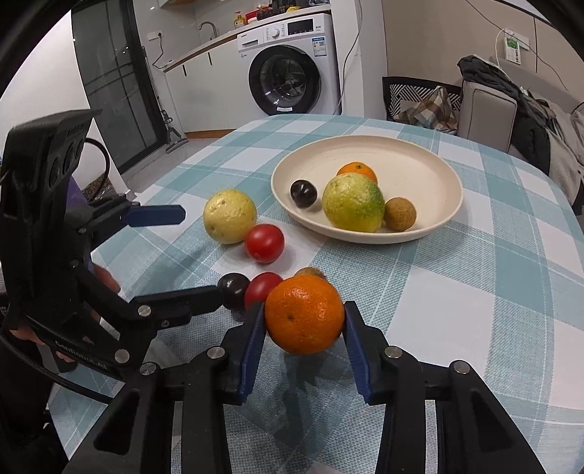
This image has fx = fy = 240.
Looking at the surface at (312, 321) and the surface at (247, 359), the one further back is the surface at (312, 321).
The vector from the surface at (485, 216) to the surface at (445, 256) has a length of 90 millimeters.
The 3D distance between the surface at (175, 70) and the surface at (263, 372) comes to 2495 millimeters.
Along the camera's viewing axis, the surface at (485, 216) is 185 millimeters out.
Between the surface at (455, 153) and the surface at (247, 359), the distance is 388 millimeters.
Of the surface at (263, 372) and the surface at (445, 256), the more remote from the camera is the surface at (445, 256).
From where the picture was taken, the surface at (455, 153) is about 287 millimeters away.
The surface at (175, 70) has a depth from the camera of 1608 millimeters.
